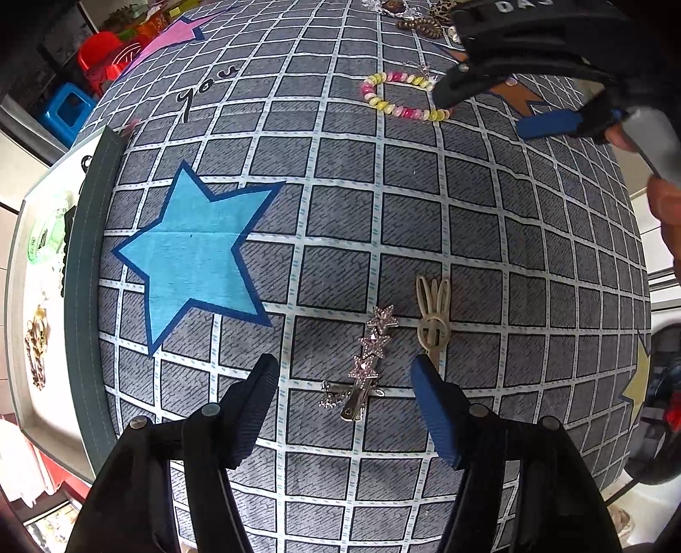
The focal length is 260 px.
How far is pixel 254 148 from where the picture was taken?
152 millimetres

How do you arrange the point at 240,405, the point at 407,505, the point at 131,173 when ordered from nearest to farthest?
the point at 240,405 < the point at 407,505 < the point at 131,173

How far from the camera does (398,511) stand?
12.0 cm

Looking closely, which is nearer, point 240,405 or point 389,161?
point 240,405

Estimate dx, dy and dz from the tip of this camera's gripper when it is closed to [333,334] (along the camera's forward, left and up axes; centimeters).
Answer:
(0.6, 0.5, 1.2)

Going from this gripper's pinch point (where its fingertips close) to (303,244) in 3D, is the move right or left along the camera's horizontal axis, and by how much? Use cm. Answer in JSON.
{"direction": "left", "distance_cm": 2.2}

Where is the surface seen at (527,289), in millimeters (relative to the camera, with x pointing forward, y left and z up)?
(143, -122, 1)

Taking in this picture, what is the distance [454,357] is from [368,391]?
52mm

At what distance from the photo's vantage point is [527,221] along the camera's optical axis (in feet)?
0.494

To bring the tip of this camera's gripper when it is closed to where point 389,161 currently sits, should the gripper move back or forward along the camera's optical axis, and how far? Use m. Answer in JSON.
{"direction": "forward", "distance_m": 0.022}

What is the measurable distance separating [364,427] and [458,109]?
24.2cm

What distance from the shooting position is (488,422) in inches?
2.56

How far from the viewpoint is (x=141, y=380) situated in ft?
0.417

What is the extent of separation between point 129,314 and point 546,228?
0.305 m

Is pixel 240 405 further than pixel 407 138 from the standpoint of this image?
No

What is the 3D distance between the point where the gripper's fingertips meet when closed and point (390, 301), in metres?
0.040

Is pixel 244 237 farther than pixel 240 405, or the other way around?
pixel 244 237

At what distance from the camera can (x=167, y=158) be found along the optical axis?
151 millimetres

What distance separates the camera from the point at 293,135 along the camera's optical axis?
0.506ft

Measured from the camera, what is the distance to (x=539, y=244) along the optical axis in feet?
0.487

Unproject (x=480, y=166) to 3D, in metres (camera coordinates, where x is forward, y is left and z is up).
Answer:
(0.155, -0.099, 0.090)

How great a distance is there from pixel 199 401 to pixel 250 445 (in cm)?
8.5

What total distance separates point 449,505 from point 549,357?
12.3 centimetres

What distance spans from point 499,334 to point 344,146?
15.4 cm

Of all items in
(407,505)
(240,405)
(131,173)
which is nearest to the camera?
(240,405)

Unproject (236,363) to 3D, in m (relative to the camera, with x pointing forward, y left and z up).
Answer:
(0.132, 0.059, -0.040)

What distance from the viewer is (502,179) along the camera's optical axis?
0.154 metres
